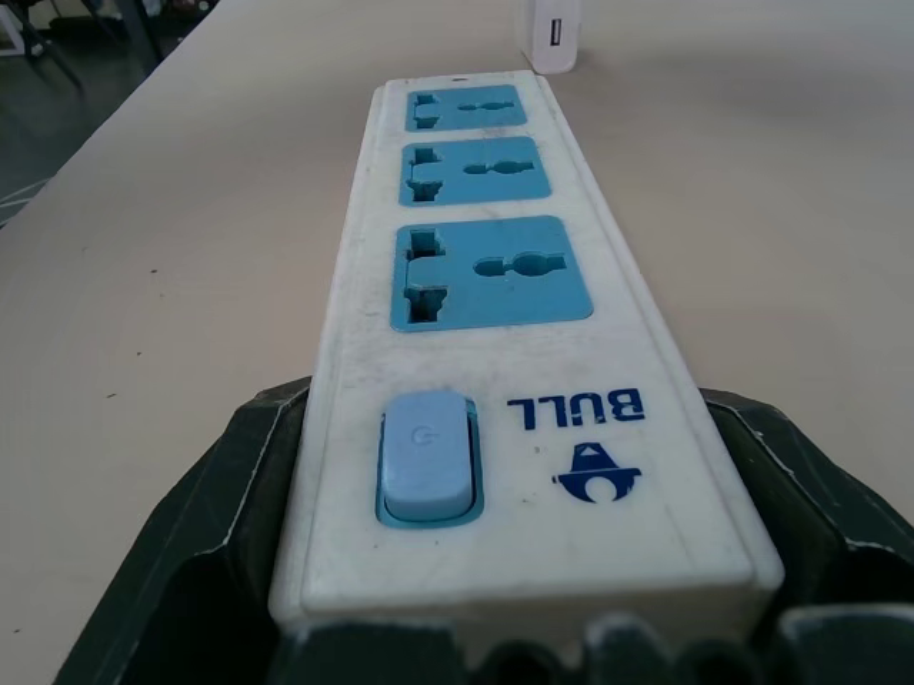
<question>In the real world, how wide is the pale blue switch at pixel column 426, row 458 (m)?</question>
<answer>0.011 m.</answer>
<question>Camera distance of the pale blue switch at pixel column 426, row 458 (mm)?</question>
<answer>67 mm.</answer>
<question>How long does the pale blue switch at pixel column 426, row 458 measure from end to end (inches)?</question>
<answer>0.7 in.</answer>
